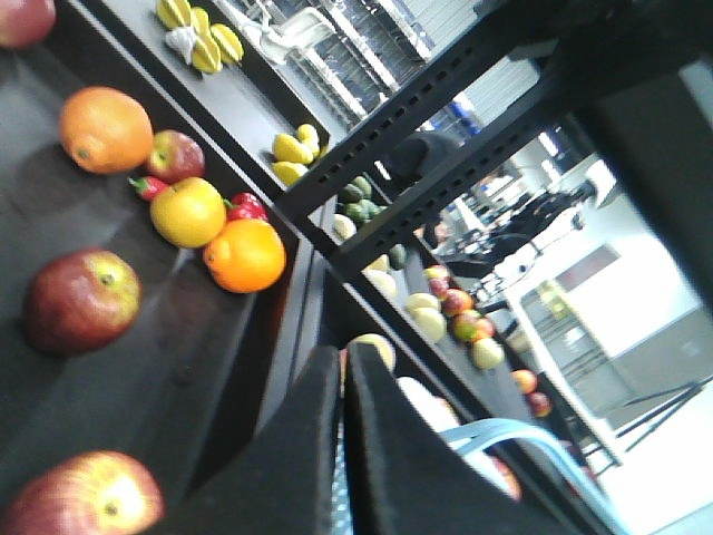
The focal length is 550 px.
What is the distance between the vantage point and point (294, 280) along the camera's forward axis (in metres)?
0.701

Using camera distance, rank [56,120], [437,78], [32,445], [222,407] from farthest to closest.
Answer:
[437,78] > [56,120] > [222,407] > [32,445]

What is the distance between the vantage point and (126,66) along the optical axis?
739mm

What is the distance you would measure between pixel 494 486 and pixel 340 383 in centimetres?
4.4

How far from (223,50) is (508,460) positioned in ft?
3.697

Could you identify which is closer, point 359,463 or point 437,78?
point 359,463

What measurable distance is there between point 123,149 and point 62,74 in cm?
23.5

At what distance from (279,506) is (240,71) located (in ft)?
5.179

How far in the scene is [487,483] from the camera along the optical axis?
0.226ft

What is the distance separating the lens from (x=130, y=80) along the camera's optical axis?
746 millimetres

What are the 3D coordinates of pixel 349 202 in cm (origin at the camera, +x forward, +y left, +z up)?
(137.1, -1.7, 10.6)

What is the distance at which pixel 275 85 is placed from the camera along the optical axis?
1.542m

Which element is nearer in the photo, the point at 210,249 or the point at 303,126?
the point at 210,249

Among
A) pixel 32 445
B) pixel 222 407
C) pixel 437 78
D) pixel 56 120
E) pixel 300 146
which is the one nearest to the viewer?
pixel 32 445

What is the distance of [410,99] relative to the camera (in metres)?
0.771

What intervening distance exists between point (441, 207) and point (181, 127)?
0.384 meters

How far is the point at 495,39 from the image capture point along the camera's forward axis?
0.693 m

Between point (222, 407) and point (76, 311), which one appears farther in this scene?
point (222, 407)

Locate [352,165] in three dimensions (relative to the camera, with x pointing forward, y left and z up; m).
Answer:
(0.816, -0.015, 0.117)

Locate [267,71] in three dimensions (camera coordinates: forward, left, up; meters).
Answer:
(1.525, 0.205, 0.476)

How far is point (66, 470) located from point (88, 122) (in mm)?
390

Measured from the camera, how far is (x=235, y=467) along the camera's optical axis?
0.236 feet

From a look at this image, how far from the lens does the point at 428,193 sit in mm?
812
